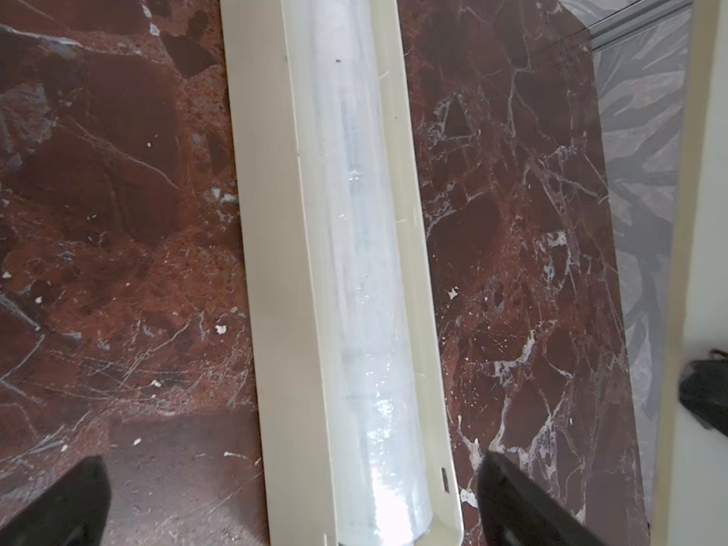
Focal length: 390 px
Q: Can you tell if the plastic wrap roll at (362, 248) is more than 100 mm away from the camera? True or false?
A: True
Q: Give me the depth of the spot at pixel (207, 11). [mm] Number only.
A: 214
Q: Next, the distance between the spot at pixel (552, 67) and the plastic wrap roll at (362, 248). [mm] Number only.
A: 516
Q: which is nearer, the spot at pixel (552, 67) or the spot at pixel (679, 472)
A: spot at pixel (679, 472)
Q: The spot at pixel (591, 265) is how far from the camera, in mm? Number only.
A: 585
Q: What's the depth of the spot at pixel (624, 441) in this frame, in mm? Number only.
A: 597
